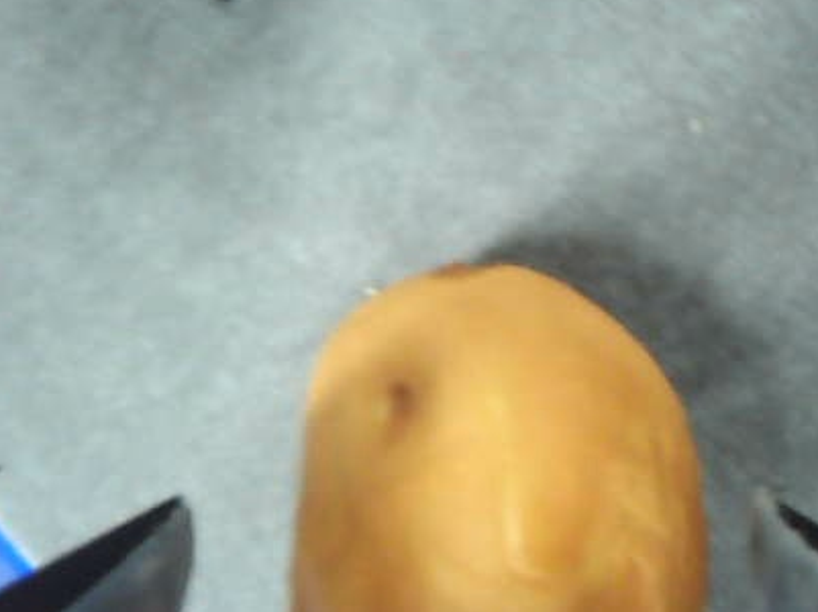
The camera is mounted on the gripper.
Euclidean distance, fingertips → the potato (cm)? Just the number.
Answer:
3.4
